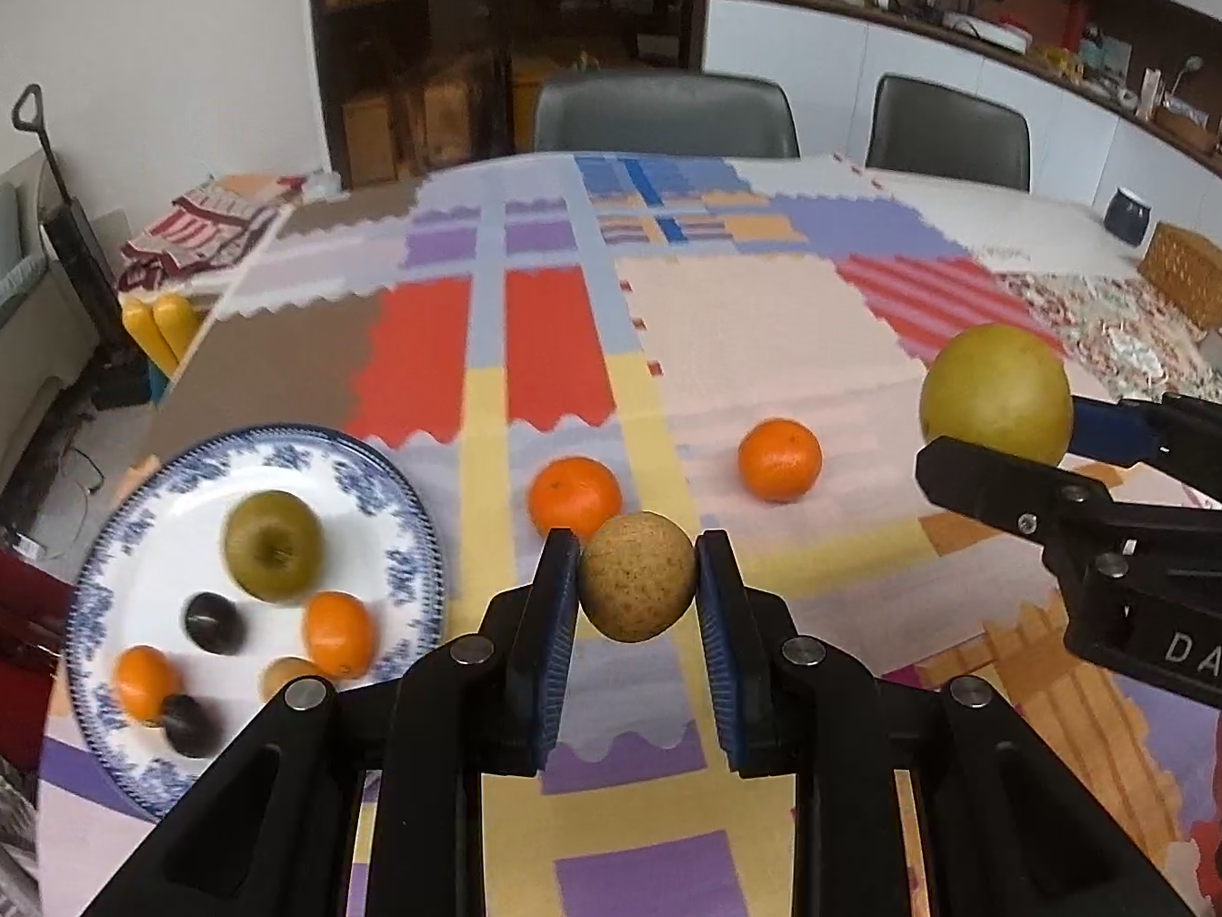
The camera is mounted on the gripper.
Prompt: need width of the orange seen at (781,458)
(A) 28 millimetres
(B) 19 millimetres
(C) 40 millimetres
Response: C

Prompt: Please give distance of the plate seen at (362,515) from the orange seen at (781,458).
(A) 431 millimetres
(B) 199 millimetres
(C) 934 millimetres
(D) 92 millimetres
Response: B

